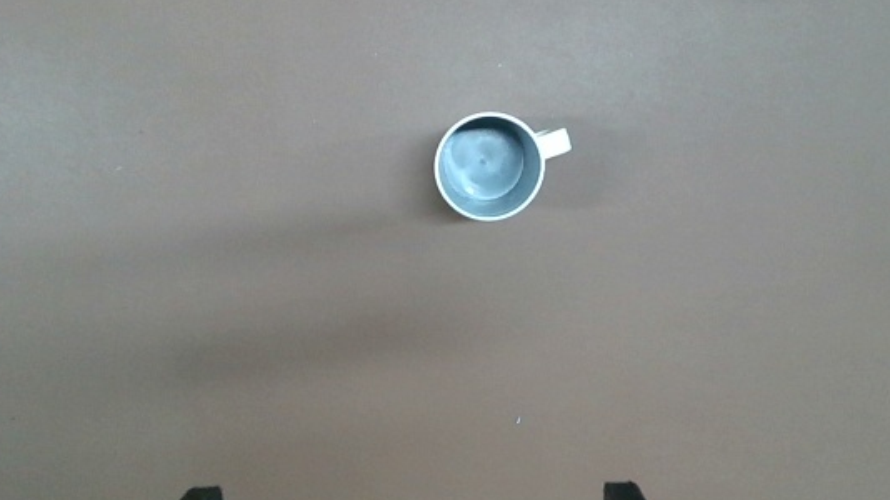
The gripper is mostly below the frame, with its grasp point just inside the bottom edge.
In the plane normal to the approach direction, the tool must move to align with the cup at (490, 160) by 4.3 cm right and 9.9 cm up.
The forward offset of the cup at (490, 160) from the gripper's fingertips along the tool axis is 42.9 cm.
